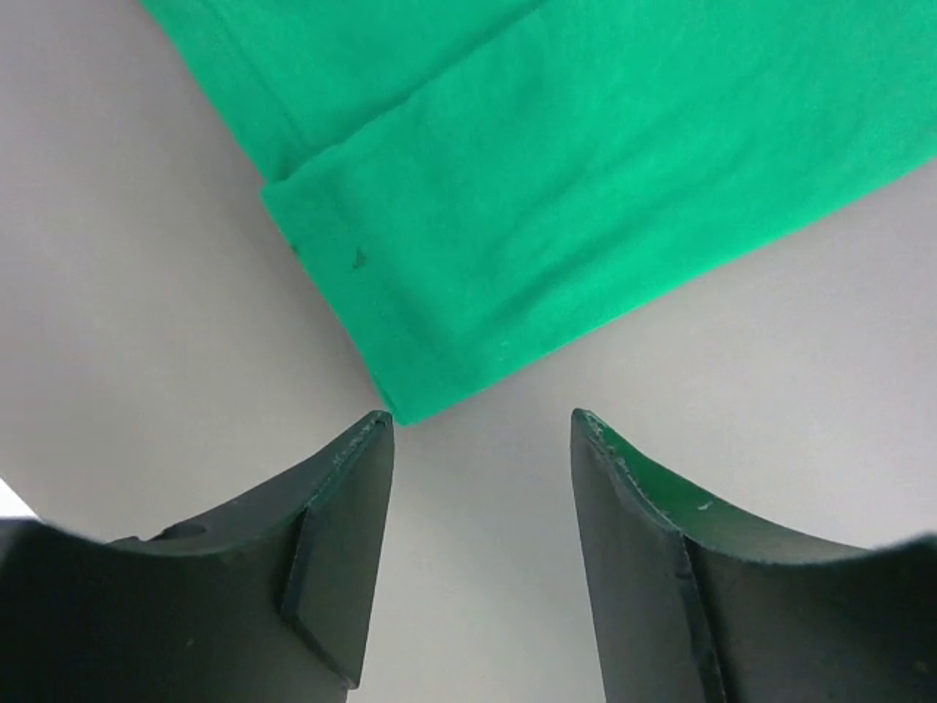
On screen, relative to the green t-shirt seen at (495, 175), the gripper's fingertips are lower.
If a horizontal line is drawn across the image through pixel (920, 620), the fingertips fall above it.
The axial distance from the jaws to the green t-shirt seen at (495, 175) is 9.6 cm.
